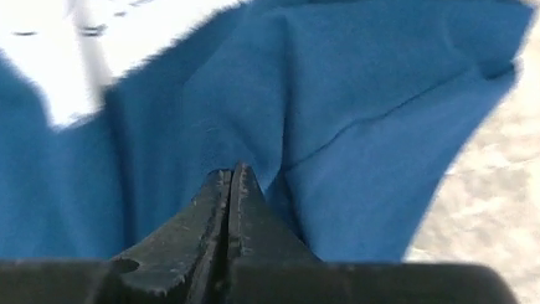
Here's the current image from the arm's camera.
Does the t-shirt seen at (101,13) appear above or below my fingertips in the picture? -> above
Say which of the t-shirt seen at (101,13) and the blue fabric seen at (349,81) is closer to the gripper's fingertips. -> the blue fabric
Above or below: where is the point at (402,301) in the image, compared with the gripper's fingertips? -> below
